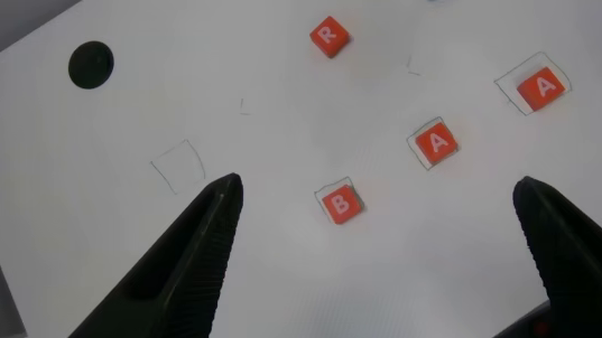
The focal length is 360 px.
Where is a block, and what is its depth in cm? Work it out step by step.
Location: (330, 35)
Endpoints: (319, 26), (341, 48)
Span in the image = sqrt((341 - 319)**2 + (48 - 26)**2) = 31 px
Physical span ~ 3.3 cm
Distance = focal length * physical span / span in the image = 360 * 3.3 / 31 = 38.3 cm
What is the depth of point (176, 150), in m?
0.402
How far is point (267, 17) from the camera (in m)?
0.404
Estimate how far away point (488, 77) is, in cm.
36.8
